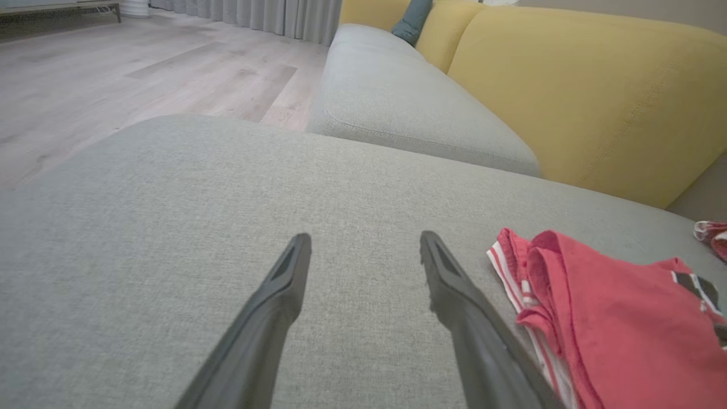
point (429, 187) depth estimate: 32.6 cm
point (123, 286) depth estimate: 16.4 cm
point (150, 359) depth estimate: 13.9 cm
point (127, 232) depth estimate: 19.6 cm
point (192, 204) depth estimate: 22.8 cm
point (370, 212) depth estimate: 26.3 cm
